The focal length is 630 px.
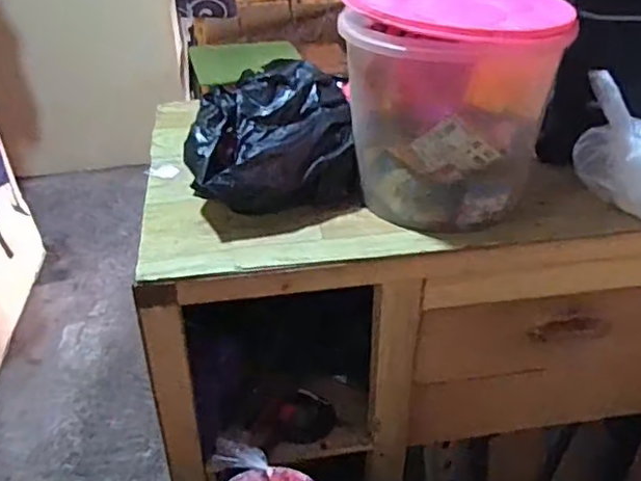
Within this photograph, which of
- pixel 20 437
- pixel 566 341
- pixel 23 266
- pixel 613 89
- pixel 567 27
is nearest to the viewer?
pixel 567 27

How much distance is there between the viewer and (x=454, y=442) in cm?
105.6

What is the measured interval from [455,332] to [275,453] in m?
0.307

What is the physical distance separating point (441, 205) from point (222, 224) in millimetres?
270

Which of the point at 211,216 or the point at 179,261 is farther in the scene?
the point at 211,216

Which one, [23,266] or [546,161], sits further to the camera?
[23,266]

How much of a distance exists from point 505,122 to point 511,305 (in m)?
0.255

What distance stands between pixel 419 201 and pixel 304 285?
17.3 centimetres

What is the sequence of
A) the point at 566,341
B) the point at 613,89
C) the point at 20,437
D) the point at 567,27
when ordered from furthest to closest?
the point at 20,437 > the point at 566,341 > the point at 613,89 > the point at 567,27

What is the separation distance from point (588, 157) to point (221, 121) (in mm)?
446

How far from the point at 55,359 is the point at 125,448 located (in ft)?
1.515

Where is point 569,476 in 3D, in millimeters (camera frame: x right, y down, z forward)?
(444, 421, 1166)

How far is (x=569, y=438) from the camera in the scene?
3.709ft

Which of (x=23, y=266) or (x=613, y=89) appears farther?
(x=23, y=266)

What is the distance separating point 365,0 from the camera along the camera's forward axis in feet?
2.376

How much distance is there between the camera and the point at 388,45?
67.2 cm

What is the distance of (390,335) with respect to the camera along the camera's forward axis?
813 millimetres

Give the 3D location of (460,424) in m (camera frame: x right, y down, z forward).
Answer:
(0.224, 0.295, 1.037)

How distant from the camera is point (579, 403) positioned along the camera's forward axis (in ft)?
3.269

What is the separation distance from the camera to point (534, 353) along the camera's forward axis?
891mm

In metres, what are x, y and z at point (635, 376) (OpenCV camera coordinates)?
(0.459, 0.198, 0.954)

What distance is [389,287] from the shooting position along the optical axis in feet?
2.501

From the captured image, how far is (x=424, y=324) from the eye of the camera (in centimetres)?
82.6
